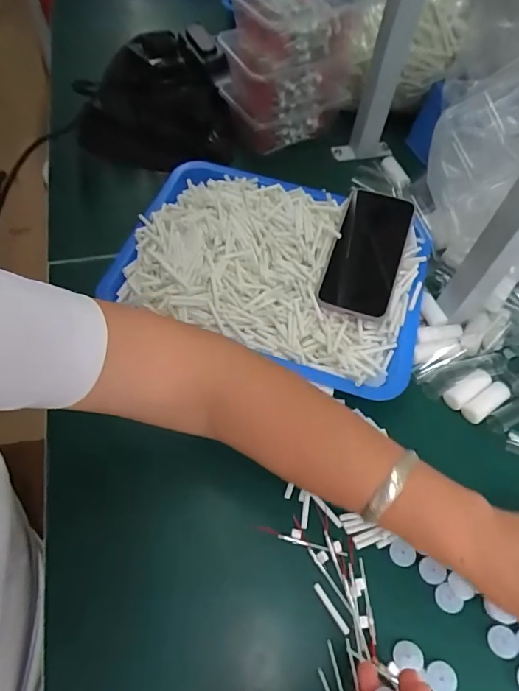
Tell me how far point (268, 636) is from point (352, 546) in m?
0.096

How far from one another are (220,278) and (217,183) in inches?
5.19

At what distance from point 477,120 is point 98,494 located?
20.52 inches

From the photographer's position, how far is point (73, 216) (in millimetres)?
593

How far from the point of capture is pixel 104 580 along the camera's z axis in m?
0.368

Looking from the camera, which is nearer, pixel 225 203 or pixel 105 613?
pixel 105 613

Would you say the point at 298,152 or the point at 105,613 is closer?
the point at 105,613

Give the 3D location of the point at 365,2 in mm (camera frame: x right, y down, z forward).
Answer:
(124, -403, 521)

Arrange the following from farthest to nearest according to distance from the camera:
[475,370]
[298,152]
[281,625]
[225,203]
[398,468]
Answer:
1. [298,152]
2. [225,203]
3. [475,370]
4. [281,625]
5. [398,468]

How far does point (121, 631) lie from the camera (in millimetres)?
348

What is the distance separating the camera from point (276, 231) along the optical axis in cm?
48.8

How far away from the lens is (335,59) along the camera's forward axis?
552mm

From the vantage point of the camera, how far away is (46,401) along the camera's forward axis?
26.5 centimetres

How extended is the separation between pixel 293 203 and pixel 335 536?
13.78 inches

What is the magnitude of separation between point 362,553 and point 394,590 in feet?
0.117

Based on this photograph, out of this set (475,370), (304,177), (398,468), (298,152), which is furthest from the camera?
(298,152)

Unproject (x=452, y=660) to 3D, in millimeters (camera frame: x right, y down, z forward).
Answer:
(146, 238, 335)

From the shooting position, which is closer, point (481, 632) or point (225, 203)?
point (481, 632)

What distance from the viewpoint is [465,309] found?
1.552ft

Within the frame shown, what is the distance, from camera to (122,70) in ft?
1.993

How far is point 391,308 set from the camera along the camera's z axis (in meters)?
0.468

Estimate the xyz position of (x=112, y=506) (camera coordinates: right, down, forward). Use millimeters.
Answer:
(-129, 141, 387)

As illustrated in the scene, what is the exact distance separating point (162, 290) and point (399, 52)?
0.393 m
